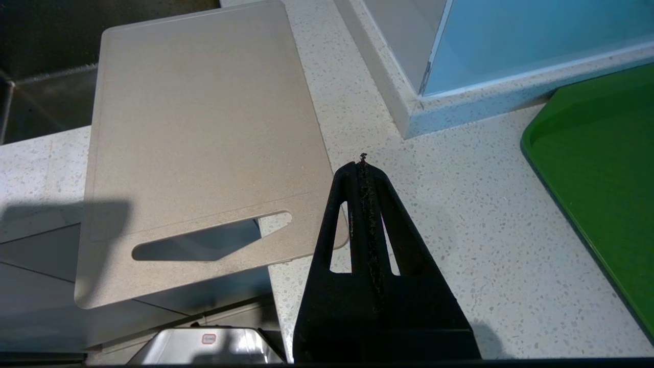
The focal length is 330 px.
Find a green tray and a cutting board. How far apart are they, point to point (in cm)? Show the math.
Green tray: pixel (589, 133), depth ≈ 37.3 cm
Cutting board: pixel (207, 152), depth ≈ 36.7 cm
Offset in the image plane ≈ 43.2 cm
Depth offset = 37.3 - 36.7 = 0.6 cm
Distance = sqrt(offset in the image plane^2 + depth offset^2) = sqrt(43.2^2 + 0.6^2) = 43.2 cm
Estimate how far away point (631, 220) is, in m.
0.322
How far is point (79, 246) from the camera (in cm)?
31.8
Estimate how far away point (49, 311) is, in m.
0.561
